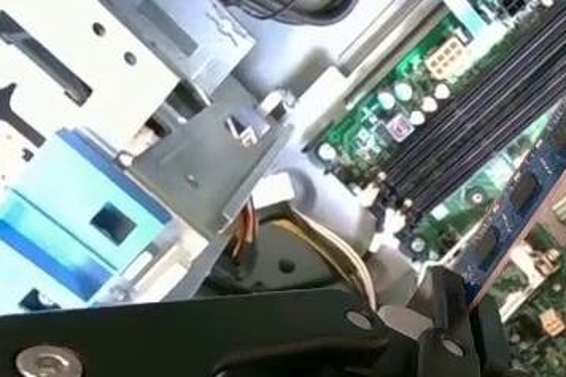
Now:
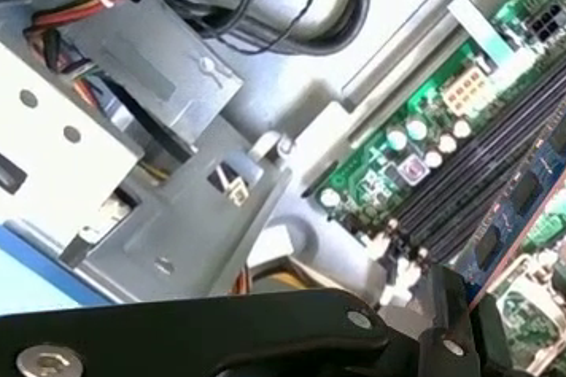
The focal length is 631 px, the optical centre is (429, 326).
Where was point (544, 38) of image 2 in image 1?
[513, 14]
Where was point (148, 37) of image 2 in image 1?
[177, 0]
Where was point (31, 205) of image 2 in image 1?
[93, 117]
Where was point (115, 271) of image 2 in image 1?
[154, 177]
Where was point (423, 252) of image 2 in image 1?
[408, 202]
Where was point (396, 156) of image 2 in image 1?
[385, 116]
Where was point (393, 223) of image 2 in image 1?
[382, 175]
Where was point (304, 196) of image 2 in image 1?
[304, 151]
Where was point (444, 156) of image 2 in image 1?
[426, 115]
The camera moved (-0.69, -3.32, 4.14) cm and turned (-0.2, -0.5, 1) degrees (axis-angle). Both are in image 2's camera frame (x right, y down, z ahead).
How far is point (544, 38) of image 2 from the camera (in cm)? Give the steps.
Match in image 1: (513, 14)
Lens distortion: small
With the camera's turn undone = (513, 14) rotated by (0.2, 0.5, -1) degrees = (513, 9)
Shift in x = 513 - 544 = -31 px
Pixels from centre = 513 - 429 = 84 px
Depth = (focal length * move right - pixels from centre * move ahead) / shift = (631 * (-0.69) - 84 * 4.14) / (-31) = (-435.39 - 347.76) / (-31) = -783.15 / (-31) = 25.3 cm
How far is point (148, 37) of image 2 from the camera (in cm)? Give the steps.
Match in image 1: (177, 0)
Lens distortion: small
With the camera's turn undone = (177, 0) rotated by (0.2, 0.5, -1) degrees = (177, 3)
Shift in y = 3 - 37 = -34 px
Pixels from centre = 3 - 326 = -323 px
Depth = (focal length * move down - pixels from centre * move ahead) / shift = (631 * (-3.32) - (-323) * 4.14) / (-34) = (-2094.92 - (-1337.22)) / (-34) = -757.7 / (-34) = 22.3 cm
